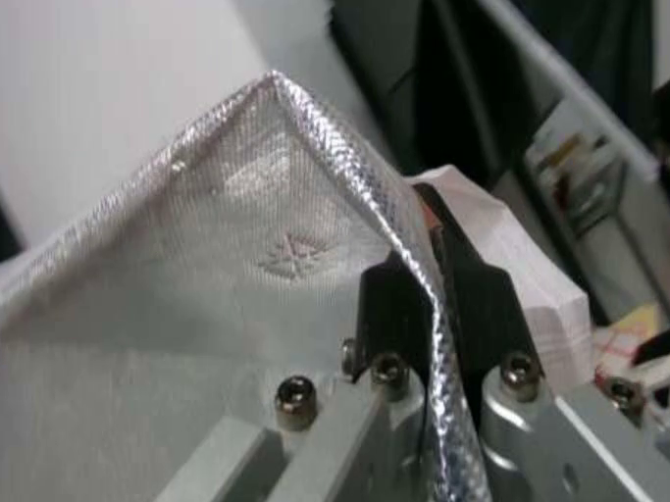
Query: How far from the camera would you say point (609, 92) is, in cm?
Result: 103.5 centimetres
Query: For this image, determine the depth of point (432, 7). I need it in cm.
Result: 102.4 centimetres
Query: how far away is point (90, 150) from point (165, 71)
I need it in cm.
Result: 31.2 centimetres
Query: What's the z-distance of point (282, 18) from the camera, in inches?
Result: 39.8 inches
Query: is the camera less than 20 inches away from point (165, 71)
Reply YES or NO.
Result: NO
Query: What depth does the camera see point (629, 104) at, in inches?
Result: 40.4 inches
